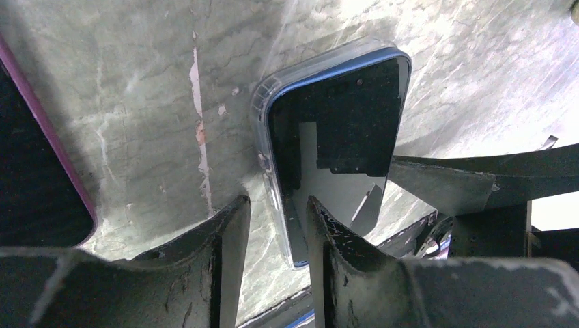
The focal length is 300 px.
Operator: Please report the distance between the fingertips and the blue-edged phone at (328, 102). In cm, please. Leave out the unit.
Robot: 5.6
